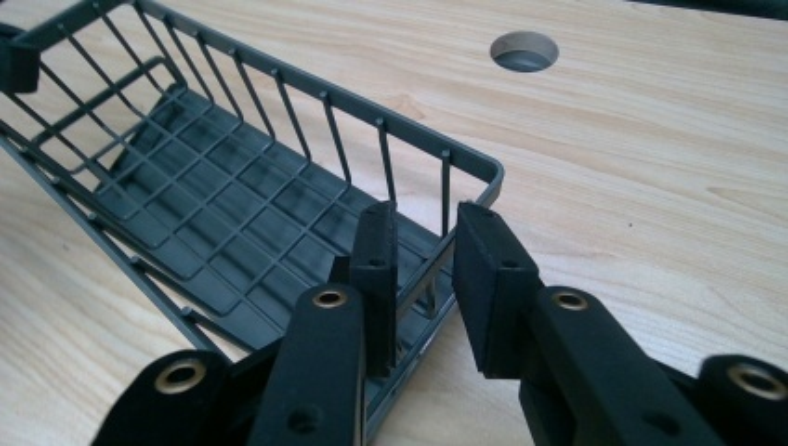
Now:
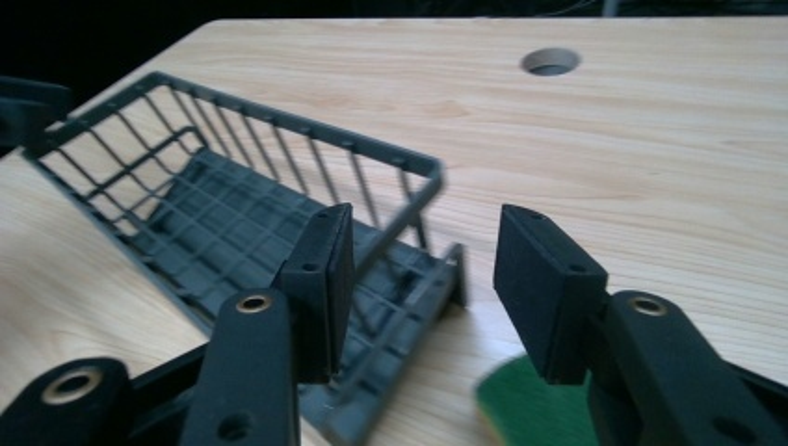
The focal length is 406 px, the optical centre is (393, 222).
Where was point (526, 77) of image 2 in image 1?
[495, 70]
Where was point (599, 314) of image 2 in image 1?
on the gripper
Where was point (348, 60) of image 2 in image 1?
[283, 20]
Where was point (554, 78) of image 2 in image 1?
[527, 77]
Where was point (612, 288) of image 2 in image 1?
hidden
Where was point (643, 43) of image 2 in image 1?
[630, 38]
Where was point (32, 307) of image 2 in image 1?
out of view
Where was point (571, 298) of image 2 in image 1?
on the gripper
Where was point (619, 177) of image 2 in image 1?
[592, 226]
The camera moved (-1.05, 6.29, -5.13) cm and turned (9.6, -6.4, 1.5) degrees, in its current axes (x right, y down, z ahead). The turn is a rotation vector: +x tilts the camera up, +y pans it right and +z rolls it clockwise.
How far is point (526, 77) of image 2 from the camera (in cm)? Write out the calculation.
Match in image 1: (495, 70)
Lens distortion: small
With the camera's turn undone = (495, 70) rotated by (-9.6, 6.4, -1.5) degrees = (536, 137)
Disparity in y = 137 - 77 = 60 px
Pixels from centre = 137 - 222 = -85 px
Depth = (focal length · move down - pixels from centre · move ahead) / disparity = (406 · 6.29 - (-85) · (-5.13)) / 60 = (2553.74 - 436.05) / 60 = 2117.69 / 60 = 35.3 cm
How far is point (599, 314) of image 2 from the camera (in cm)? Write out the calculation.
Match in image 1: it moves with the camera, so can't triangulate
Depth ≈ 7.4 cm
